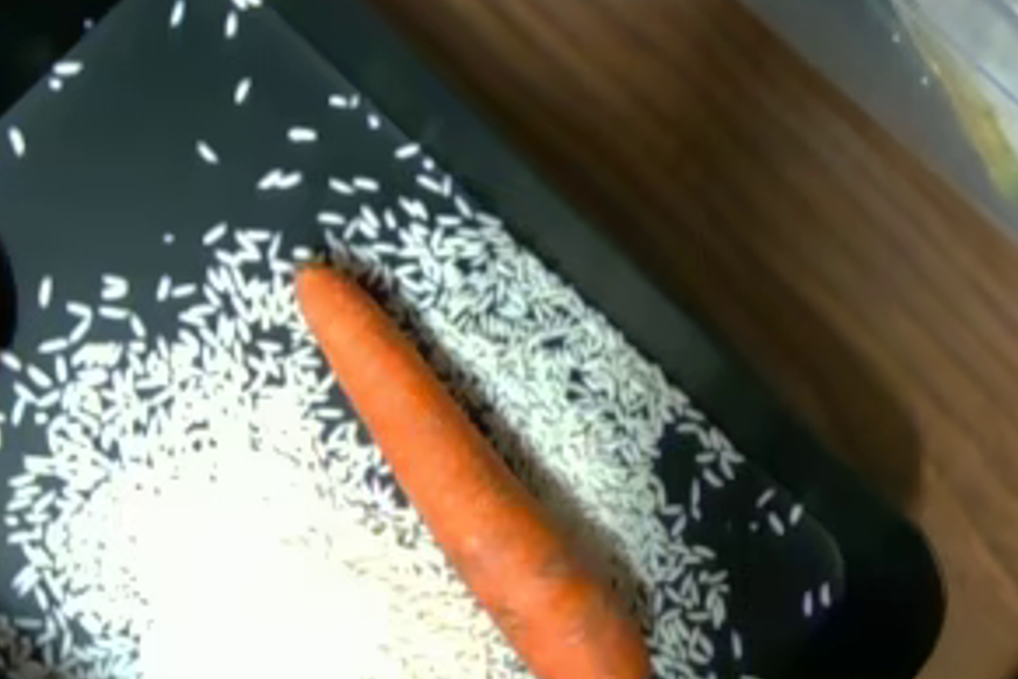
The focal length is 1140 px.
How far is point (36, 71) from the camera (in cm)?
28.0
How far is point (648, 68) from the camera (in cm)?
31.6
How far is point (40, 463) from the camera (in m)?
0.282
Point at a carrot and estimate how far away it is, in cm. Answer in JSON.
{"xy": [540, 593], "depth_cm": 27.7}
